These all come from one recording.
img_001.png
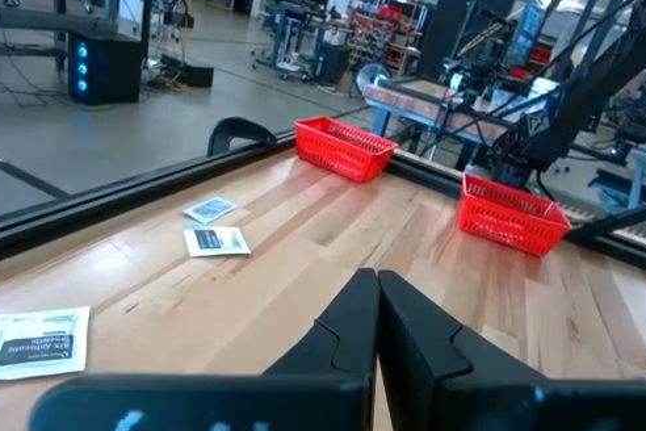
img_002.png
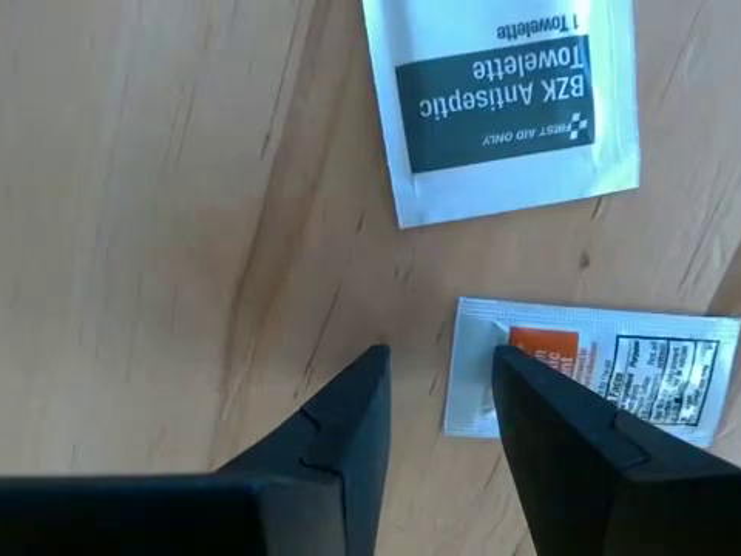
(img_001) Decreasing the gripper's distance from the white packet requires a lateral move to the left.
